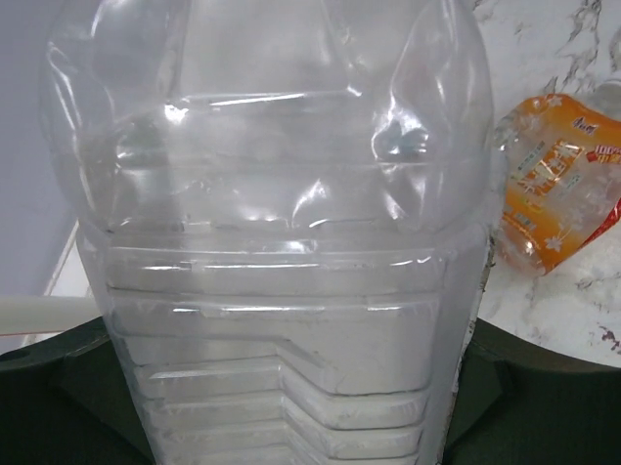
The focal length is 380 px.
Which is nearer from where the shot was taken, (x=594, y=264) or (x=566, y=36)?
(x=594, y=264)

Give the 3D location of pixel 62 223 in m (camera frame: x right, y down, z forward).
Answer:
(-0.345, -0.013, 0.531)

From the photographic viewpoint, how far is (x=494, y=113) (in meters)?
0.390

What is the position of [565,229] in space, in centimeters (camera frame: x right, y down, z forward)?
(19.7, -0.3, 29.1)

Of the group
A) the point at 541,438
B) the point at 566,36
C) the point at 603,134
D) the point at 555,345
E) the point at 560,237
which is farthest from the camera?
the point at 566,36

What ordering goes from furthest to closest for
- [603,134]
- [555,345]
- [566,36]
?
[566,36] → [555,345] → [603,134]

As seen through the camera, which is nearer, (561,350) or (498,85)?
(561,350)

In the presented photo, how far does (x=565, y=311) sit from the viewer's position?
335 millimetres

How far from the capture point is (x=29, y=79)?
0.441m

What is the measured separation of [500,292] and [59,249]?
1.849ft

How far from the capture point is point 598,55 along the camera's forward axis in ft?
1.211

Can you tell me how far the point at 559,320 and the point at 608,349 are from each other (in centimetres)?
4.1

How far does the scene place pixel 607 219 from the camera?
29.8cm

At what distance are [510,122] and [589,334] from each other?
0.650ft

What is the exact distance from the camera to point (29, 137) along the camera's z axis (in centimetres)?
46.1

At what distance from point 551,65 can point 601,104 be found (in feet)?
0.201

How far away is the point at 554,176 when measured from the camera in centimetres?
32.2

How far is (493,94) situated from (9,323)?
1.471ft

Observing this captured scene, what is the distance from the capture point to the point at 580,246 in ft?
0.953

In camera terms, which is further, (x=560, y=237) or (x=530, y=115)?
(x=530, y=115)

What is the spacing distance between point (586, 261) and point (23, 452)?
0.407m

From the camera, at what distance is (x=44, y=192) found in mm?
498

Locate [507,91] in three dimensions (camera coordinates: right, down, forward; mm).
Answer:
(201, -145, 389)
